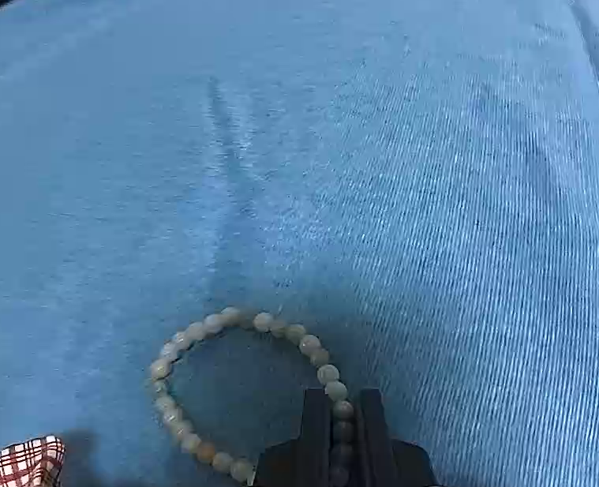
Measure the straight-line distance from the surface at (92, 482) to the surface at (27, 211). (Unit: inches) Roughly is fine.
6 inches
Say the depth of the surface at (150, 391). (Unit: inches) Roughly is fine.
5 inches
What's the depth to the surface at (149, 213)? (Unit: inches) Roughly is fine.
7 inches
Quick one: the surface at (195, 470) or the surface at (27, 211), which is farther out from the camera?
the surface at (27, 211)
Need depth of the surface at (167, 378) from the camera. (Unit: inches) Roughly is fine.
6 inches
